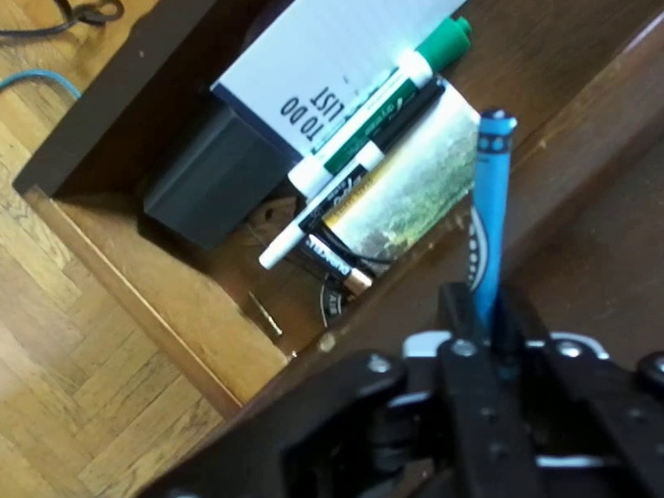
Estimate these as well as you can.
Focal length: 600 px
[request] I want the one farther from the camera, the battery @ 331,260 or the blue crayon @ 491,192.
[reply] battery
[request] what is distance of the green marker @ 373,110 to the camera
[cm] Digits only.
[reply] 30.9
[request] quick check: the spot at pixel 368,354 or the spot at pixel 610,57 closer to cam?
[reply] spot at pixel 368,354
